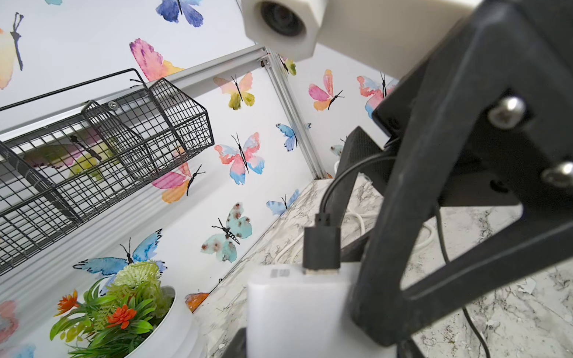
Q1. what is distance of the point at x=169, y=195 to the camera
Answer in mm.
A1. About 563 mm

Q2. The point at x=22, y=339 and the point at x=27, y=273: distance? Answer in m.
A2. About 0.092 m

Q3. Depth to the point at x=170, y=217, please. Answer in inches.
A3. About 22.1 in

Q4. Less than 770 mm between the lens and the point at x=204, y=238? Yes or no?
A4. Yes

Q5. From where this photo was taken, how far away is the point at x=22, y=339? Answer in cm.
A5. About 41.0 cm

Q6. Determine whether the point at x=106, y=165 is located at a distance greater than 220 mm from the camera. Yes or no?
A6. Yes

